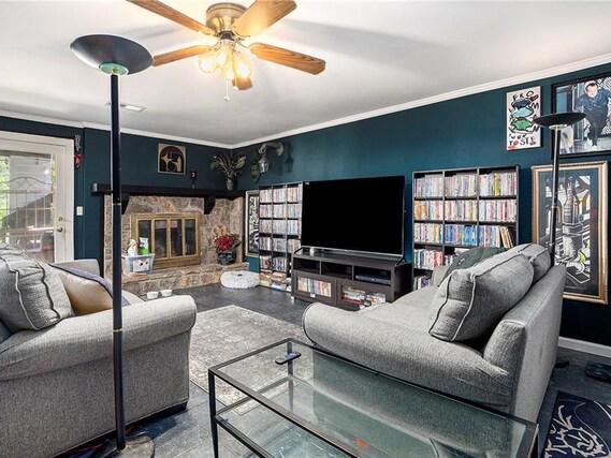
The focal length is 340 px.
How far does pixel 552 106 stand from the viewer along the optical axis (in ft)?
9.76

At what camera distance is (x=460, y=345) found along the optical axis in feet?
4.21

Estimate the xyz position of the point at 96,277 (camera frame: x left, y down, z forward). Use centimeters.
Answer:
(113, 26, 185)

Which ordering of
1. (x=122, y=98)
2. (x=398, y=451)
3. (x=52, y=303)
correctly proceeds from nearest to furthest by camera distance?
(x=398, y=451), (x=52, y=303), (x=122, y=98)

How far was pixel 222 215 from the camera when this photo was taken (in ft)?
19.9

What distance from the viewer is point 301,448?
4.47ft

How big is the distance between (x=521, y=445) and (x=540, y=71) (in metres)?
3.12

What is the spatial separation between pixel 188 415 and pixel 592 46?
3.69 m

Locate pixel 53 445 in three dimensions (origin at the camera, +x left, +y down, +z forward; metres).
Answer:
(1.10, 0.94, 1.48)

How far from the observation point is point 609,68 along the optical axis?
8.88ft

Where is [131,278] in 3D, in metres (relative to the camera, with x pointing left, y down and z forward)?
(2.33, 0.66, 4.57)

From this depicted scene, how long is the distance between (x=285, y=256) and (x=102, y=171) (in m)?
2.82

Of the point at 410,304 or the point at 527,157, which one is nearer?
the point at 410,304

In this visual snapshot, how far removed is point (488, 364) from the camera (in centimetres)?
117

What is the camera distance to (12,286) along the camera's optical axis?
138cm

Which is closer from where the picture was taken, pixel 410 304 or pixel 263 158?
pixel 410 304

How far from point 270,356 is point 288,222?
3.29 meters

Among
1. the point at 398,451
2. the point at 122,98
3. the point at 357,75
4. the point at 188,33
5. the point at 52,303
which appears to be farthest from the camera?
the point at 122,98

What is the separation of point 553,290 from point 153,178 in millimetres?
5154

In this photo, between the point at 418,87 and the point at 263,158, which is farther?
the point at 263,158

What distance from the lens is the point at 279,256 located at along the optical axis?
5.16m

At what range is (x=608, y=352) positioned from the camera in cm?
274

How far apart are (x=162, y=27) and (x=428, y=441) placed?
2723 mm
